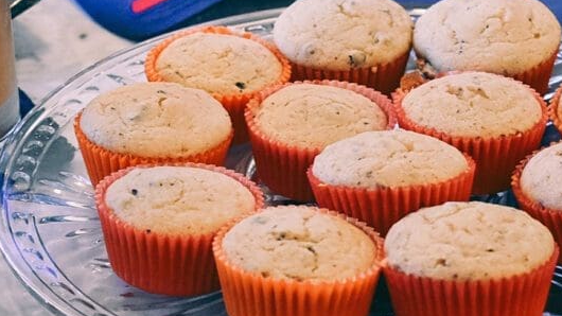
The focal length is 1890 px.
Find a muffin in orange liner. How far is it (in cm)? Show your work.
Pixel: (468, 276)
Edge pixels: (385, 278), (552, 274)
Apparent size = sqrt((552 - 385)**2 + (278 - 274)**2) = 167 px
Actual size ~ 6.6 cm
Distance from the camera = focal length * actual size / apparent size = 1890 * 6.6 / 167 = 74.7 cm
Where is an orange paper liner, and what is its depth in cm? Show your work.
Pixel: (469, 306)
Edge pixels: (396, 311), (545, 304)
Apparent size = sqrt((545 - 396)**2 + (311 - 304)**2) = 149 px
Actual size ~ 5.9 cm
Distance from the camera = focal length * actual size / apparent size = 1890 * 5.9 / 149 = 74.8 cm
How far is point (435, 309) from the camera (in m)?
0.737
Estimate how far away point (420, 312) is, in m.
0.741
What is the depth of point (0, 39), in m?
0.872
